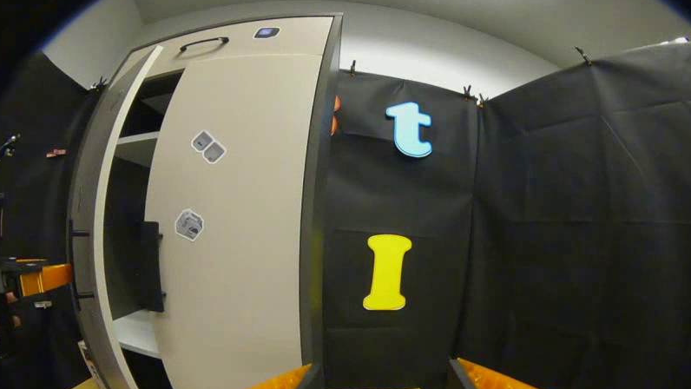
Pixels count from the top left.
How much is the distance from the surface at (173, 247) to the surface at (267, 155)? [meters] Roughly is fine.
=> 0.21 m
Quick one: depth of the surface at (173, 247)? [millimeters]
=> 352 mm
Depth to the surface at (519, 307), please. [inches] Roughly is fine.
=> 29 in
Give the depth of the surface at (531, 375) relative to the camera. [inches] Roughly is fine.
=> 22 in
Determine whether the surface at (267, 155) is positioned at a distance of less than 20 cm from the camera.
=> no
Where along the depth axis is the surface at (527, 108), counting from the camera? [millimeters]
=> 898 mm
